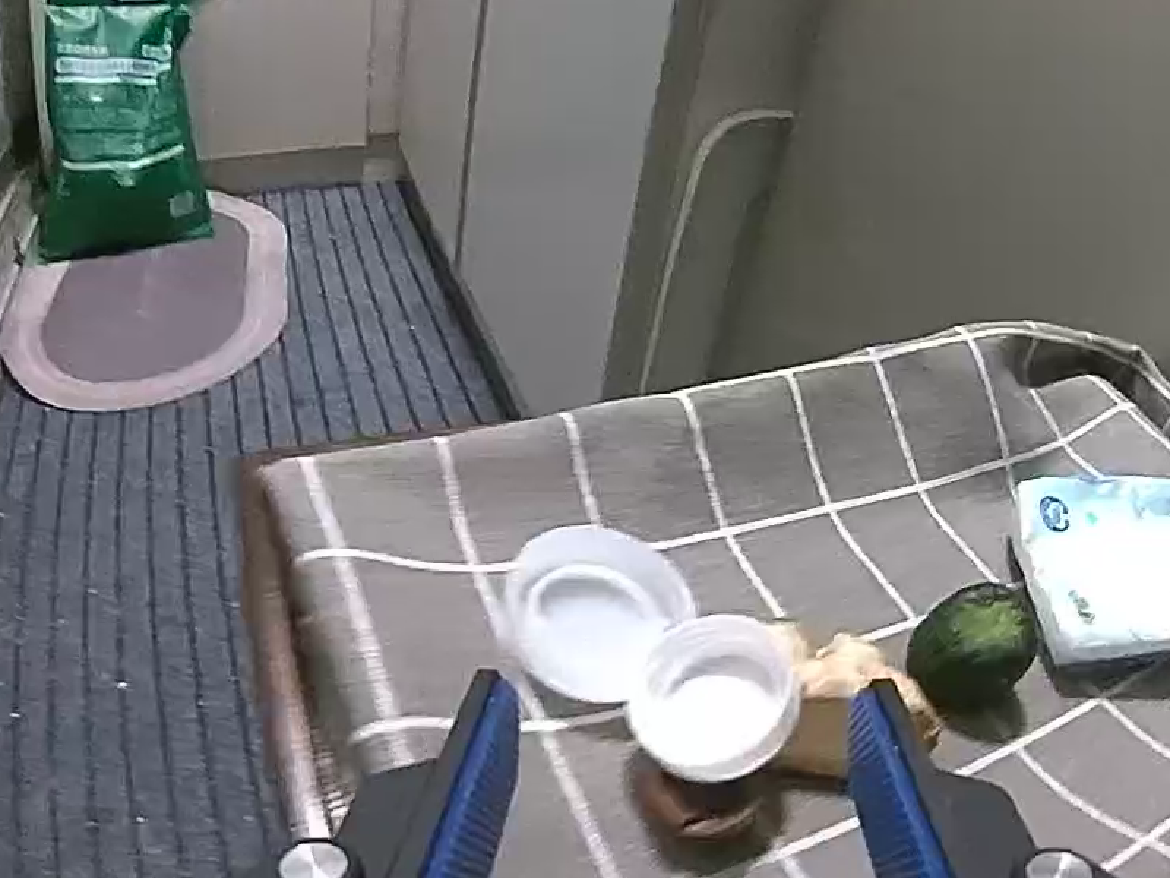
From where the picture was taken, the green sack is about 102.9 centimetres away.
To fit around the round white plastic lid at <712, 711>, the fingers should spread 3.2 centimetres.
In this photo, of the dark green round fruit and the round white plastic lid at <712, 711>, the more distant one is the dark green round fruit.
